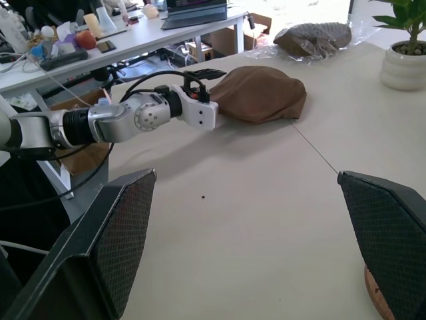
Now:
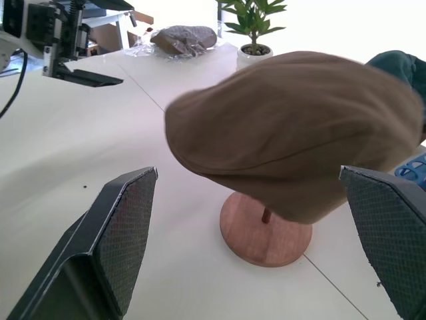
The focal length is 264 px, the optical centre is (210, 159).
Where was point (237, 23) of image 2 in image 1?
[393, 15]
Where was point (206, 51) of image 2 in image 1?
[337, 52]
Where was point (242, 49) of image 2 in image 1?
[393, 48]
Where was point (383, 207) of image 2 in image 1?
on the gripper
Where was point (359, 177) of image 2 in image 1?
on the gripper
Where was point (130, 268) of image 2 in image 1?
on the gripper
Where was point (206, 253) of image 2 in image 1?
[344, 310]
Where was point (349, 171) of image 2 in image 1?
on the gripper
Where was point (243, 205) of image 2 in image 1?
hidden
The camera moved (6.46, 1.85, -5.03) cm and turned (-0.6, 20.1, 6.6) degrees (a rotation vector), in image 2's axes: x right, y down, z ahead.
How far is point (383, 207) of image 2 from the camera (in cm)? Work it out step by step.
In image 1: it moves with the camera, so can't triangulate
Depth by eye ≈ 7.7 cm
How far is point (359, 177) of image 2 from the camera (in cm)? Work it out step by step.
In image 1: it moves with the camera, so can't triangulate
Depth by eye ≈ 9.1 cm
